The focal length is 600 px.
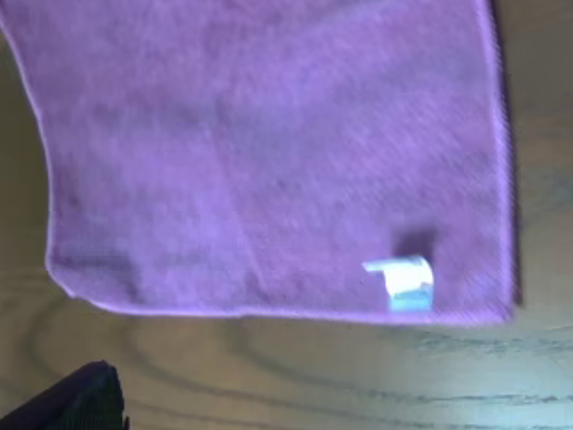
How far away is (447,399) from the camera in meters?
0.251

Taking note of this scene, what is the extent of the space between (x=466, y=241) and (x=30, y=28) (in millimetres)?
328

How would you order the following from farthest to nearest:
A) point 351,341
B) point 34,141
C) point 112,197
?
point 34,141 > point 112,197 > point 351,341

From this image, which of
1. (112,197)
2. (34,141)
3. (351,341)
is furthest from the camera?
(34,141)

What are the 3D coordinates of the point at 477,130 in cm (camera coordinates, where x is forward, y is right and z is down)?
(23.4, 7.7, -3.4)

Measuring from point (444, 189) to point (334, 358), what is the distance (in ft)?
0.322

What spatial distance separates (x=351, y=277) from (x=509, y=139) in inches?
3.75

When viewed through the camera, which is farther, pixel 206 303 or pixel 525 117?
pixel 206 303

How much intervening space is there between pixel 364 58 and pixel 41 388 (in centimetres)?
34.0

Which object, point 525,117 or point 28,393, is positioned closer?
point 525,117

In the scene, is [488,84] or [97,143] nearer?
[488,84]

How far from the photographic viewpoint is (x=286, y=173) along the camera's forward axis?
0.296m

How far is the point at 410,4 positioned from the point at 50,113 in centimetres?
27.7

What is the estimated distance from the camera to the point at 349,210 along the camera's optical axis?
0.275 meters

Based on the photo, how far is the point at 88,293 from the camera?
406 mm

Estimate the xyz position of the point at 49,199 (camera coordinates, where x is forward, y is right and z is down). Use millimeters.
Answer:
(433, -164, -12)

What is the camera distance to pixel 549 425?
0.735ft

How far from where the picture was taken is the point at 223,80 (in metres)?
0.321

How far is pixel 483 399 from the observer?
241 mm

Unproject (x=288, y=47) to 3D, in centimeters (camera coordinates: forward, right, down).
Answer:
(29.2, 0.1, -8.2)

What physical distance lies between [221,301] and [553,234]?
0.587 feet

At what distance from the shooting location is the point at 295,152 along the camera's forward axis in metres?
0.292

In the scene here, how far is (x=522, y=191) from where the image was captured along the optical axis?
22.6 centimetres
